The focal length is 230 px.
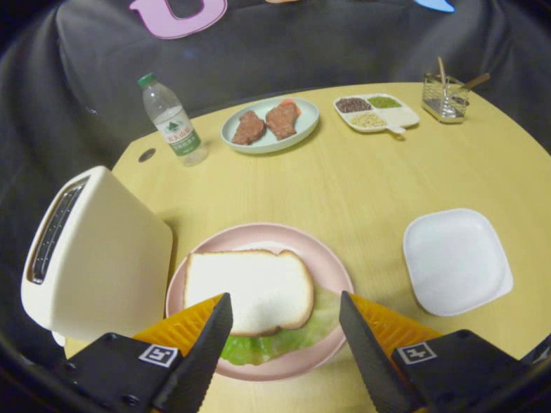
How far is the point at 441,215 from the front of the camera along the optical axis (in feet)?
0.787

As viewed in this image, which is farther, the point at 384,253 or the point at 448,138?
the point at 448,138

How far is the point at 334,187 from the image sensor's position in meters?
0.330

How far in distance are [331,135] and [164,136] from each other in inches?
12.69

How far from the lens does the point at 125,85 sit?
56.2cm

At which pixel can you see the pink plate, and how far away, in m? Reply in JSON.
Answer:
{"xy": [327, 269], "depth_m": 0.229}

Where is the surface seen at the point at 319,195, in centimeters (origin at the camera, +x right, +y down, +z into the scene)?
(6.3, -1.8, 32.6)

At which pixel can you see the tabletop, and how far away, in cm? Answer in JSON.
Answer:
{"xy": [356, 178], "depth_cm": 33.2}

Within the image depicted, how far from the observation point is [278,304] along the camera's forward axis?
0.208 m

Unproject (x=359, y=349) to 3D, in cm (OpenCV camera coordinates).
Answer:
(4.1, 8.3, 8.9)

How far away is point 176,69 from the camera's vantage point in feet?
1.895

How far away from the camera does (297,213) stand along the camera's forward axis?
313 millimetres

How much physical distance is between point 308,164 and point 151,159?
0.422m

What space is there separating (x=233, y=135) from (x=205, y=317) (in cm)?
45.1

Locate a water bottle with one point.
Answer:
(173, 119)

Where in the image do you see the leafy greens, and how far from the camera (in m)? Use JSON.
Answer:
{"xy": [275, 343], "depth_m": 0.192}

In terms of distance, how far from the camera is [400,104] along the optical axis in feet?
1.397

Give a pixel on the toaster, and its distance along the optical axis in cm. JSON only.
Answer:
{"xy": [100, 258], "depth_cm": 17.6}

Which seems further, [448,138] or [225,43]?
[225,43]

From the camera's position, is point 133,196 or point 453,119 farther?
point 453,119

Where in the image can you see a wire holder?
[445, 97]

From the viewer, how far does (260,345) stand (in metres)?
0.195

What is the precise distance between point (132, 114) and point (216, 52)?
1.277 feet
